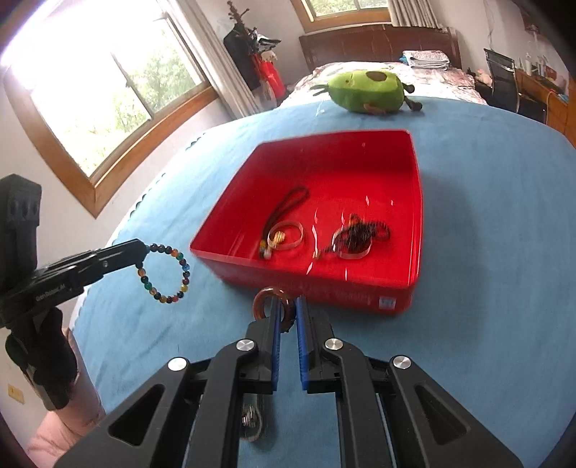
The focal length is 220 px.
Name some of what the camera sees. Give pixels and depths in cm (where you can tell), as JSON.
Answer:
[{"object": "reddish-brown ring", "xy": [266, 306]}, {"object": "dark bead bracelet", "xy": [355, 234]}, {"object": "silver bangle", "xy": [286, 236]}, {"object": "red tin box", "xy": [414, 216]}, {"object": "metal watch", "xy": [252, 421], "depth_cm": 16.9}, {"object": "multicoloured bead bracelet", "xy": [169, 274]}]

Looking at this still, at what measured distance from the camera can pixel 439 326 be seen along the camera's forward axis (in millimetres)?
166

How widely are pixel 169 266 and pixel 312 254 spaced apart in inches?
10.19

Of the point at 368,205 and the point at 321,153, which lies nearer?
the point at 368,205

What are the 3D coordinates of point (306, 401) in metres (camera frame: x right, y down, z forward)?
(0.018, 0.147, 0.172)

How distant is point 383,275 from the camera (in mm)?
218

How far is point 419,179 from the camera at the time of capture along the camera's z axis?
0.187 meters

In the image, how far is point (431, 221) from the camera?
0.749 ft

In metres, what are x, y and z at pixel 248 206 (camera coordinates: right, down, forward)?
(-0.062, -0.064, 0.351)

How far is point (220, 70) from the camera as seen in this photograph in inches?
55.35

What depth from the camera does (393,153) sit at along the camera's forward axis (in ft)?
0.906

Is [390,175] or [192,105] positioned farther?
[192,105]

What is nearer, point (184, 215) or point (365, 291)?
point (365, 291)

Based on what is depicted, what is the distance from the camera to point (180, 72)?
1322 millimetres

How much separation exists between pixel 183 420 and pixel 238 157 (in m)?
0.538

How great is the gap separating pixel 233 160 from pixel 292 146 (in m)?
0.223

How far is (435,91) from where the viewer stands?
1050 mm

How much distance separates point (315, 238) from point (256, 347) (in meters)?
0.213
